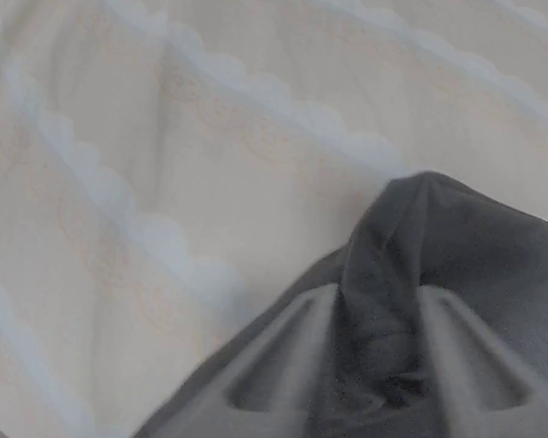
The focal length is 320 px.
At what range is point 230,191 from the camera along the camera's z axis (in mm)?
133

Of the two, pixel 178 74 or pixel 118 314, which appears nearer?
pixel 118 314

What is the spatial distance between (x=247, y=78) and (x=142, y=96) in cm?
5.3

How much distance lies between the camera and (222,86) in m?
0.146

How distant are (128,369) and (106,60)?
0.482 feet

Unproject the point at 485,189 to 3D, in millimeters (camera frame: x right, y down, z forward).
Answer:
(92, -9, 120)

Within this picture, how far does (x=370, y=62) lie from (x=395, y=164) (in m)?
0.057

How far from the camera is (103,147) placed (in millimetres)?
145

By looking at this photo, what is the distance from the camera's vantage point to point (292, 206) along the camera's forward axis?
129 millimetres

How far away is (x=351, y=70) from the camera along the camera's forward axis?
14.1cm

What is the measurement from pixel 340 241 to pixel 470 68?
11.7 centimetres

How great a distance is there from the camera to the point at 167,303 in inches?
4.98

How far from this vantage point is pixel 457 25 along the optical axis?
0.463 feet

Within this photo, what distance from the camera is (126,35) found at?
0.161m

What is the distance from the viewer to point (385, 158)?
0.422 feet

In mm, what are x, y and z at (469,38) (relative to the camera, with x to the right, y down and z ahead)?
(109, -102, 138)

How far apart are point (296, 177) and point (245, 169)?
0.070 feet

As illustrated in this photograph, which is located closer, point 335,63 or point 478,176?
point 478,176

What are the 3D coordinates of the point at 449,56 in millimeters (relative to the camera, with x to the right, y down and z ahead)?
(91, -85, 137)

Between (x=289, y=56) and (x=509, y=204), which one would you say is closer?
(x=509, y=204)

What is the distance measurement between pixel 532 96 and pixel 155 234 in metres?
0.200
